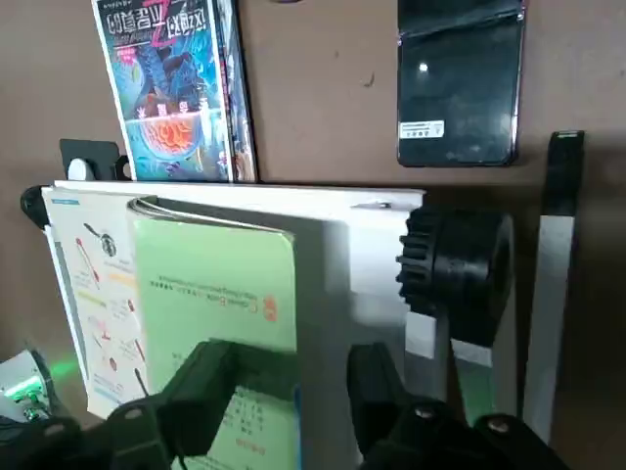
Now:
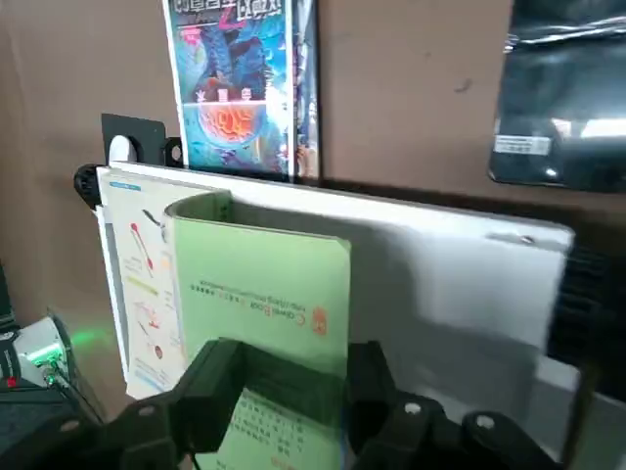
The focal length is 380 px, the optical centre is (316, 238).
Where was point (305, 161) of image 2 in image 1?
[242, 165]
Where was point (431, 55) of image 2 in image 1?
[339, 55]
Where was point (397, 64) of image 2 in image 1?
[312, 66]
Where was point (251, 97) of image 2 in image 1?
[188, 109]
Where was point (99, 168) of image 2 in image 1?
[43, 188]
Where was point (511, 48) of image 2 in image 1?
[401, 42]
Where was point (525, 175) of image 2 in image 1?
[429, 158]
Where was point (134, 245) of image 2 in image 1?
[80, 259]
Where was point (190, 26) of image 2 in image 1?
[125, 47]
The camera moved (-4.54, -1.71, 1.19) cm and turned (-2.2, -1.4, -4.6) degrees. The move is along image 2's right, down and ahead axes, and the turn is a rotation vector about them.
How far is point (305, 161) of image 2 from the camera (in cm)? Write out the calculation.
Match in image 1: (242, 165)
Lens distortion: small
With the camera's turn undone = (242, 165) rotated by (2.2, 1.4, 4.6) degrees = (258, 145)
Parallax in x = 258 - 305 = -47 px
Pixels from centre = 258 - 316 = -58 px
Depth = (focal length * move right - pixels from centre * move ahead) / parallax = (380 * (-4.54) - (-58) * 1.19) / (-47) = (-1725.2 - (-69.02)) / (-47) = -1656.18 / (-47) = 35.2 cm
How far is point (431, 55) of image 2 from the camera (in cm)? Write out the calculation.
Match in image 1: (339, 55)
Lens distortion: small
With the camera's turn undone = (339, 55) rotated by (2.2, 1.4, 4.6) degrees = (364, 39)
Parallax in x = 364 - 431 = -67 px
Pixels from centre = 364 - 316 = 48 px
Depth = (focal length * move right - pixels from centre * move ahead) / parallax = (380 * (-4.54) - 48 * 1.19) / (-67) = (-1725.2 - 57.12) / (-67) = -1782.32 / (-67) = 26.6 cm
